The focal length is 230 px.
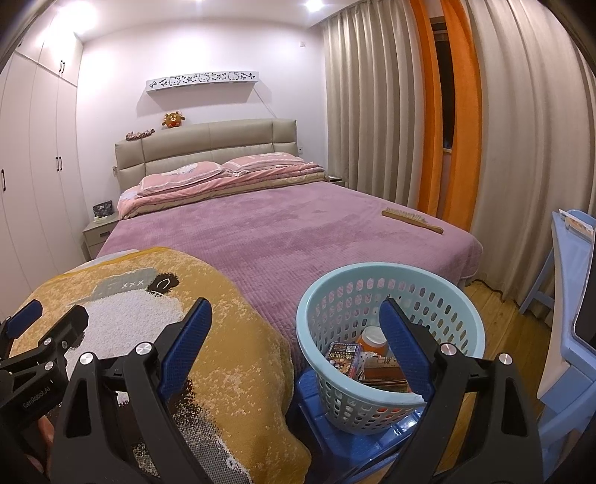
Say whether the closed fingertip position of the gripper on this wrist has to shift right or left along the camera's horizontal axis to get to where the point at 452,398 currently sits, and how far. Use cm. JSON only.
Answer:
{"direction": "right", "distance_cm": 4.7}

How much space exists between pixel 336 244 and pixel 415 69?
1689 millimetres

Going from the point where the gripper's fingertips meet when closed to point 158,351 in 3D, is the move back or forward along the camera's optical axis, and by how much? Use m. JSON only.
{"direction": "back", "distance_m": 0.059}

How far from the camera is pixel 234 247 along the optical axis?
0.84m

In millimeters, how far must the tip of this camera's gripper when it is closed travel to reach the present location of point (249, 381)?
111

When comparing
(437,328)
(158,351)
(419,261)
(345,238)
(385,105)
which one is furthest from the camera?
(385,105)

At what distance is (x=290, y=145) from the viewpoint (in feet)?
7.76

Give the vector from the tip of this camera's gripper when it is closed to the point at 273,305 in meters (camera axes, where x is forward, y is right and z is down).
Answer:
(0.423, -0.061, 0.119)

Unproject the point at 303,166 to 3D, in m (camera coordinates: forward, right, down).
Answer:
(1.924, 0.046, -0.656)

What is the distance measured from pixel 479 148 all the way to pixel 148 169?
2714 mm

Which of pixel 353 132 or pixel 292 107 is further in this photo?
pixel 292 107

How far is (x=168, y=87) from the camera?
5.222 feet

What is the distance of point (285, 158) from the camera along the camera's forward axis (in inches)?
75.46

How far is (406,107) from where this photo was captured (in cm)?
151.5

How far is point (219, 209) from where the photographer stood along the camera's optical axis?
131.2 cm

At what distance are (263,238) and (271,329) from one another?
0.66 m

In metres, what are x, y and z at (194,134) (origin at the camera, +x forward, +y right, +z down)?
(1.844, -0.977, -1.017)

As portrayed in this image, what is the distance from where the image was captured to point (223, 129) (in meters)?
1.97

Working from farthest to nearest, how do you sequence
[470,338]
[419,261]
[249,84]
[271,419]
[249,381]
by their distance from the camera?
[249,84]
[419,261]
[470,338]
[249,381]
[271,419]

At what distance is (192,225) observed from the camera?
1.08m

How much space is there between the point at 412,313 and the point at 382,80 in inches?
83.93

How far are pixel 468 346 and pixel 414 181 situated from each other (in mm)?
1766

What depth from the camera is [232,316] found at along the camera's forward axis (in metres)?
0.25

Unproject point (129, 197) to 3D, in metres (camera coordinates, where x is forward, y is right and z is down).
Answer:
(1.328, -1.227, -0.330)

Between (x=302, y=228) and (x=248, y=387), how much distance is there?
847 millimetres

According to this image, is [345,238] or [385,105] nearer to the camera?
[345,238]

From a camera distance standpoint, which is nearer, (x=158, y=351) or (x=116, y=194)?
(x=158, y=351)
